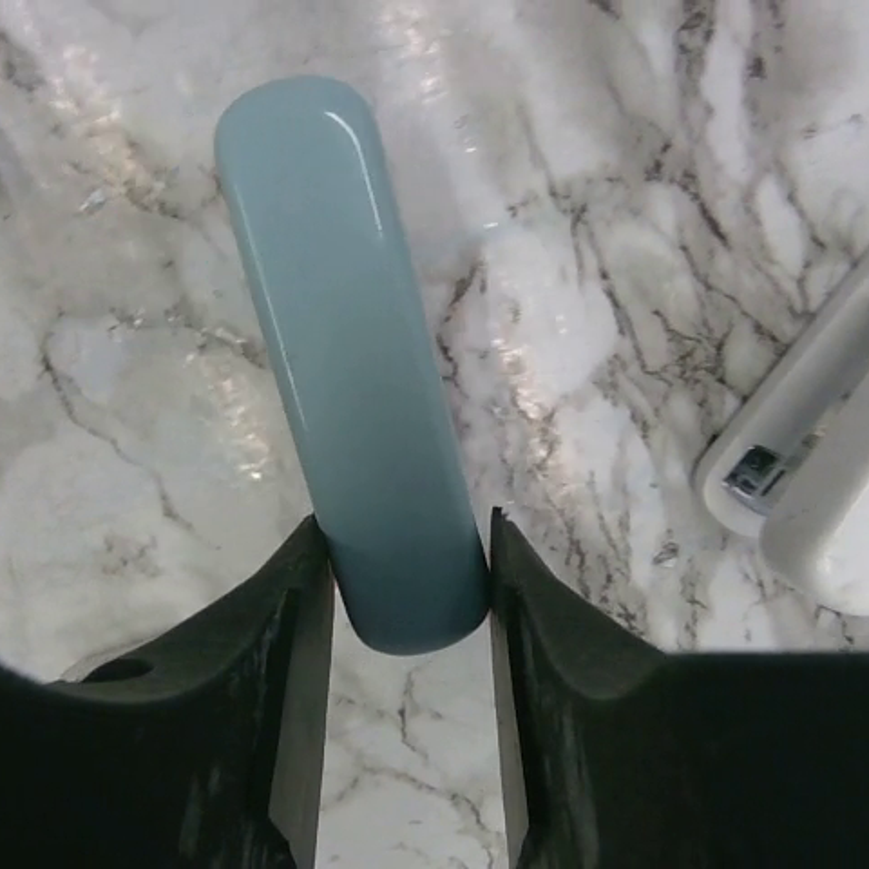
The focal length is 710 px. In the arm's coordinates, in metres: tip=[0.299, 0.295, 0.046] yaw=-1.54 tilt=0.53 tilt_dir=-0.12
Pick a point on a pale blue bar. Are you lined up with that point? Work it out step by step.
Pale blue bar: at (305, 181)
Where the gripper would land: (415, 532)
Offset right in the image ≈ -0.017 m
Offset up in the image ≈ 0.069 m
Image right, in the arm's axes = (cos(yaw), sin(yaw)) = (cos(-1.54), sin(-1.54)) = (0.031, -1.000)
Image up, in the arm's axes = (-sin(yaw), cos(yaw)) = (1.000, 0.031)
Move = offset right × image right + offset up × image up = -0.017 × (0.031, -1.000) + 0.069 × (1.000, 0.031) = (0.068, 0.019) m
New position = tip + move = (0.299, 0.295) + (0.068, 0.019) = (0.367, 0.314) m
Distance to move = √(0.068² + 0.019²) = 0.071 m
Lined up (within 0.02 m)? 0.071 ≥ 0.02, so no
